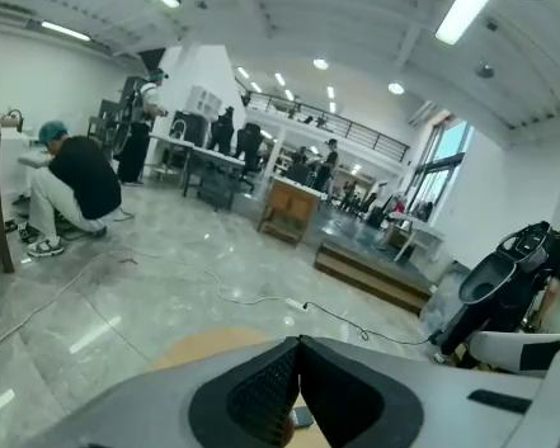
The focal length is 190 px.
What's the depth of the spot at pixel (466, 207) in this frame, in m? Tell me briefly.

Somewhere near 2.25 metres.

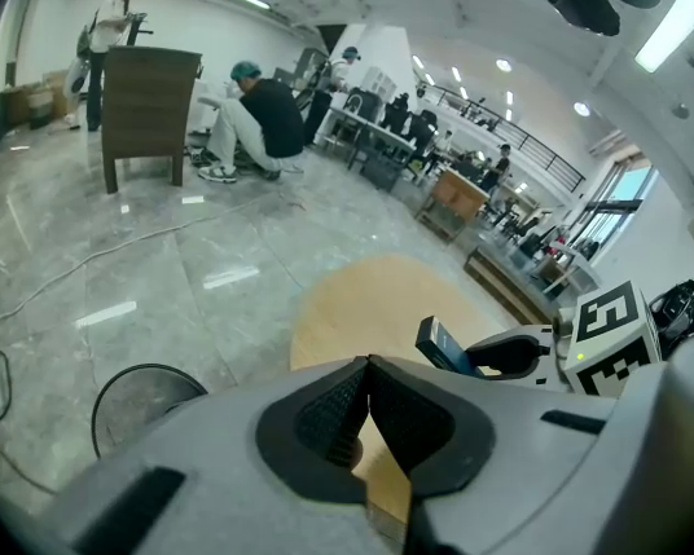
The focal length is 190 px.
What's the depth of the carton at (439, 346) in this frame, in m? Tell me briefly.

Somewhere near 0.15 metres.

